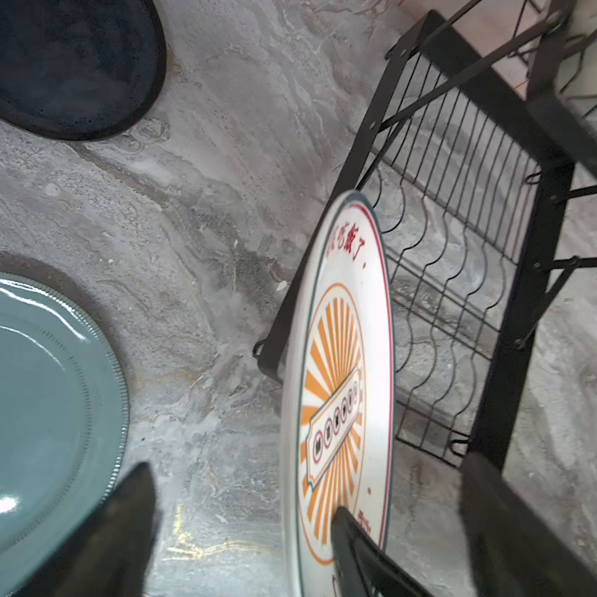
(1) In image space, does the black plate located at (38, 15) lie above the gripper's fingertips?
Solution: yes
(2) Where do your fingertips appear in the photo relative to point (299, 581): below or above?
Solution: above
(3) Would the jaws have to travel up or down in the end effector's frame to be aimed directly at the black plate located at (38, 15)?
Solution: up
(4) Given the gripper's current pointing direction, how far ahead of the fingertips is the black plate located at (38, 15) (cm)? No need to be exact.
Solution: 32
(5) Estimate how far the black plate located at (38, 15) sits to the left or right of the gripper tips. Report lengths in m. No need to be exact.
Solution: 0.22 left
